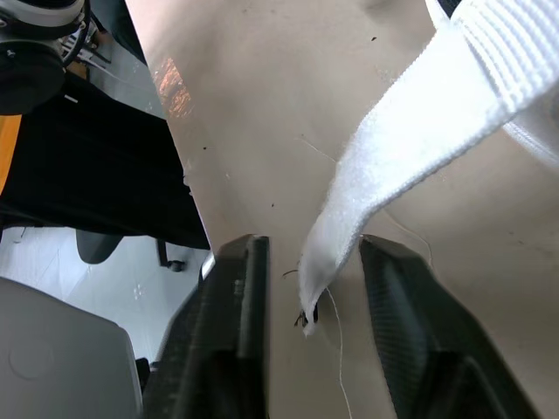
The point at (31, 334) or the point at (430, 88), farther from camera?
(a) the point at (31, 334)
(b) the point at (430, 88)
(a)

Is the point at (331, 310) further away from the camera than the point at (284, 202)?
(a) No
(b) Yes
(a)

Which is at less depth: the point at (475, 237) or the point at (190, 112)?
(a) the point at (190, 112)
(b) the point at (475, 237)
(b)

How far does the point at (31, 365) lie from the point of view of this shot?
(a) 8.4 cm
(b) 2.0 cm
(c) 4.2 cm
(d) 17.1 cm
(d)

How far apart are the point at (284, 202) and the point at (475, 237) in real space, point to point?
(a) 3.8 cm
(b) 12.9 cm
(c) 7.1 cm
(c)

